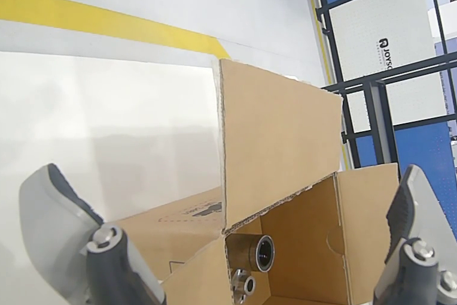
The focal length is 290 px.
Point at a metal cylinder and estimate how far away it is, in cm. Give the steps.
Position in the image: (250, 251)
Endpoints: (249, 270), (251, 234)
Span in pixels = sqrt((251 - 249)^2 + (270 - 234)^2) = 36 px
Physical span ≈ 4.8 cm
Depth = focal length * physical span / span in pixels = 290 * 4.8 / 36 = 38.7 cm
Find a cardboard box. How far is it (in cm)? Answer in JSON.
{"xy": [285, 186], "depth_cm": 27.5}
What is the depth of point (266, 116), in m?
0.237
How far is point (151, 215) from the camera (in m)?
0.309
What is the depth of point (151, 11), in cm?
117.3
